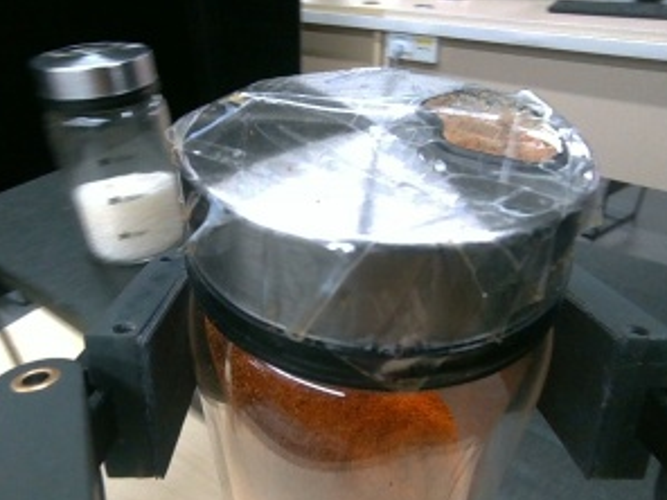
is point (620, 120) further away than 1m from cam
yes
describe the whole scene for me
A black gripper is holding a glass jar of orange-red powder with a metal lid that's wrapped in clear tape or film and has an opening in it. Behind it on the left, a similar jar partly filled with white granular stuff sits on a dark surface. The background has a light-colored counter or desk and a wall socket plate.
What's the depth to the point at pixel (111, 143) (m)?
Roughly 0.34m.
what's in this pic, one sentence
A close-up of a metal-lidded glass jar of orange-red powder between black gripper jaws, with a second jar of white contents behind it.
